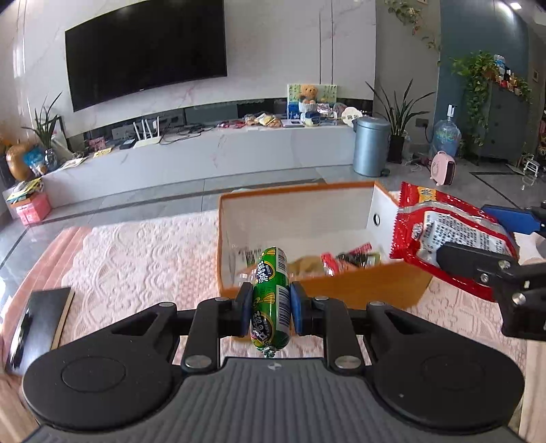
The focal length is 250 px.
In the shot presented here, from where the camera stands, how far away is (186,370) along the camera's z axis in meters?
0.057

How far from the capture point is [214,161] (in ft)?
5.424

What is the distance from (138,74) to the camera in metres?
1.305

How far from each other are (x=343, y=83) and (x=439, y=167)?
977mm

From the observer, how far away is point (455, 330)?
0.963 feet

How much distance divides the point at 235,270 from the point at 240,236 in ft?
0.252

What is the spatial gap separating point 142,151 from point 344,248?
5.076ft

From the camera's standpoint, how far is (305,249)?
0.461 meters

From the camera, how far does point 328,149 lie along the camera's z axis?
68.45 inches

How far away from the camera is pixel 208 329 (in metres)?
0.079

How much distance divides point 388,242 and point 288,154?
4.593 ft

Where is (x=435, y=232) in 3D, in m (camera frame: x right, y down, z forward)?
(0.098, 0.002, 0.134)

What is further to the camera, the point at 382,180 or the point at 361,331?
the point at 382,180

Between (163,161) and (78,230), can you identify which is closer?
(78,230)

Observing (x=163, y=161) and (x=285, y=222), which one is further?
(x=163, y=161)

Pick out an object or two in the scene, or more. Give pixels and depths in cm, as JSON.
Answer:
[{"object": "grey bin", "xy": [370, 147], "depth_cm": 157.2}, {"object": "green sausage stick", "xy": [271, 293], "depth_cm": 13.1}, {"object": "orange box", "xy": [375, 283], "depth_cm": 28.1}]

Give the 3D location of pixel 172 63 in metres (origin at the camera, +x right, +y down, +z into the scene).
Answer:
(-0.680, -1.096, 1.326)

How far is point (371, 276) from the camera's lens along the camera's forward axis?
0.270 meters
